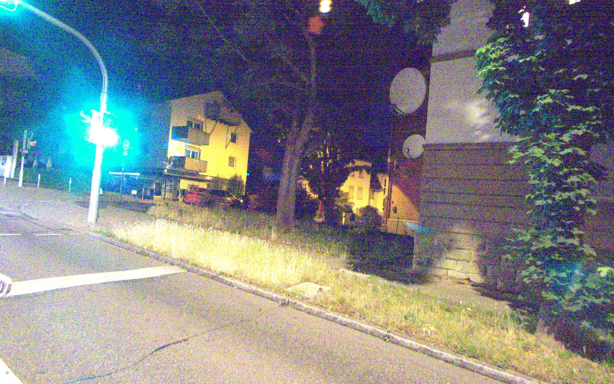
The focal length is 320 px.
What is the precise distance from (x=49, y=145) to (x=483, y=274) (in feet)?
197

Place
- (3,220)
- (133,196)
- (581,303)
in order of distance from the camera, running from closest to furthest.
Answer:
(581,303) → (3,220) → (133,196)

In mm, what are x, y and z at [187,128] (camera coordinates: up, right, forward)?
(6391, -11227, 29267)

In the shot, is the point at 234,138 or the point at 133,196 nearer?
the point at 133,196

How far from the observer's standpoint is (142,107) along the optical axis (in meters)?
31.7

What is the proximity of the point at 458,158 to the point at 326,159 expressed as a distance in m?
15.0

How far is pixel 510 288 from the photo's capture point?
6302 millimetres

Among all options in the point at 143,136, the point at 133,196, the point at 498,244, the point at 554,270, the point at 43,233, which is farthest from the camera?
the point at 143,136

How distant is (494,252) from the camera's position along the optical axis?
6466 millimetres

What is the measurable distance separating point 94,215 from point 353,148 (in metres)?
15.2

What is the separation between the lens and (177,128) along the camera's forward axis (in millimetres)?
29723

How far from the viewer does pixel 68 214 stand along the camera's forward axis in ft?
34.8

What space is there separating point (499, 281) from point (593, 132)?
12.0 ft

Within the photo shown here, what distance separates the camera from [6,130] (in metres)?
20.7

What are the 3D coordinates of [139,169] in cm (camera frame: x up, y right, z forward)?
(295, -1639, 3069)

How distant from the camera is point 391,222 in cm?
2199

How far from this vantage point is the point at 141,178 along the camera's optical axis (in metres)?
31.5

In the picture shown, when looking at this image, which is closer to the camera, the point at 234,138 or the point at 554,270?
the point at 554,270

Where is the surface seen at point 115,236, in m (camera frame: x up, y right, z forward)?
(-0.83, -4.61, 7.56)

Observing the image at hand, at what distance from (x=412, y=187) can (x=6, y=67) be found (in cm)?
2568

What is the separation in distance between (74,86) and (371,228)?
973 inches

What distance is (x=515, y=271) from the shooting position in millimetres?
6286

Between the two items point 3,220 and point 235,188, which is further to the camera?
point 235,188
